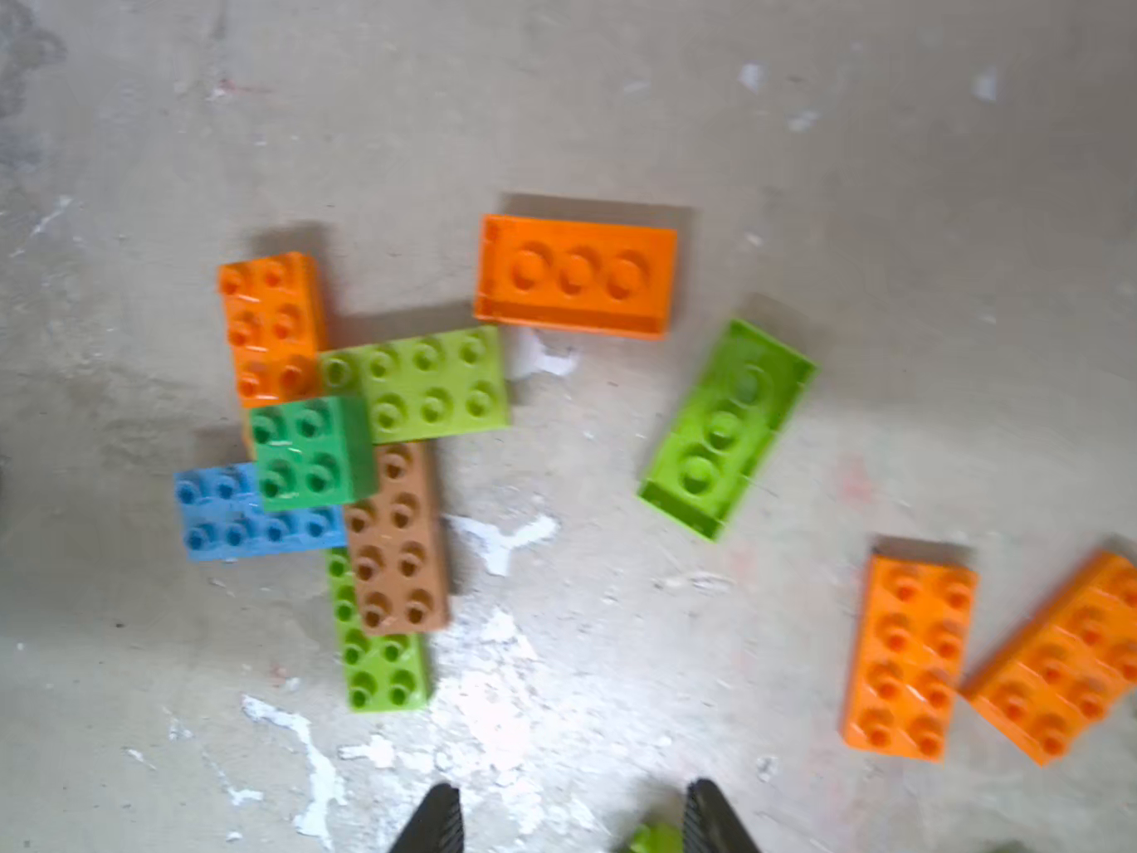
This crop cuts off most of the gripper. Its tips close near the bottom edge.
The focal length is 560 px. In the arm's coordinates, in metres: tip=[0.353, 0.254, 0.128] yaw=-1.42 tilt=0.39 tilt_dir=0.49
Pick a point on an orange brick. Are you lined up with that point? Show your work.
Orange brick: at (1110, 627)
Spot straight below the gripper: (613, 607)
Error right in the picture ~ 0.160 m
Error up in the picture ~ 0.004 m
Picture right, in the arm's axes = (cos(yaw), sin(yaw)) = (cos(-1.42), sin(-1.42)) = (0.150, -0.989)
Picture up, in the arm's axes = (-sin(yaw), cos(yaw)) = (0.989, 0.150)
Move = error right * picture right + error up * picture up = 0.160 * (0.150, -0.989) + 0.004 * (0.989, 0.150) = (0.028, -0.158) m
Target = tip + move = (0.353, 0.254) + (0.028, -0.158) = (0.381, 0.096) m
Length of the move = sqrt(0.028**2 + (-0.158)**2) = 0.160 m
Lined up (within 0.02 m)? 0.160 >= 0.02, so no
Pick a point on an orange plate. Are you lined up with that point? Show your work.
Orange plate: at (563, 275)
Spot straight below the gripper: (613, 607)
Error right in the picture ~ -0.018 m
Error up in the picture ~ 0.110 m
Picture right, in the arm's axes = (cos(yaw), sin(yaw)) = (cos(-1.42), sin(-1.42)) = (0.150, -0.989)
Picture up, in the arm's axes = (-sin(yaw), cos(yaw)) = (0.989, 0.150)
Move = error right * picture right + error up * picture up = -0.018 * (0.150, -0.989) + 0.110 * (0.989, 0.150) = (0.106, 0.034) m
Target = tip + move = (0.353, 0.254) + (0.106, 0.034) = (0.459, 0.288) m
Length of the move = sqrt(0.106**2 + 0.034**2) = 0.111 m
Lined up (within 0.02 m)? 0.111 >= 0.02, so no
